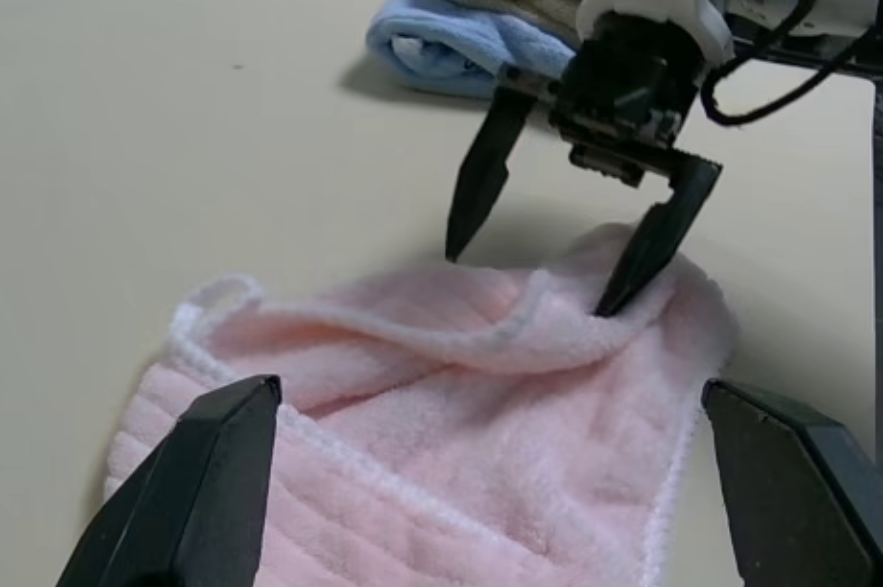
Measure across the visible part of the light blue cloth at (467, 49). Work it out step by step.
Physical size: about 5.6 cm
Edges: (446, 92), (485, 13)
Size in the image = sqrt((485 - 446)^2 + (92 - 13)^2) = 88 px
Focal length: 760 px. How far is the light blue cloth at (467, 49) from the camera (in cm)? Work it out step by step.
Depth = focal length * physical size / size in the image = 760 * 5.6 / 88 = 48.4 cm
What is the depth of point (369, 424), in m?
0.27
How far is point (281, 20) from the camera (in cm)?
58.8
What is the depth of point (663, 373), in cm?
31.6
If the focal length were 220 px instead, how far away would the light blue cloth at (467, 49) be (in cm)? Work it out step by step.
Depth = focal length * physical size / size in the image = 220 * 5.6 / 88 = 14.0 cm
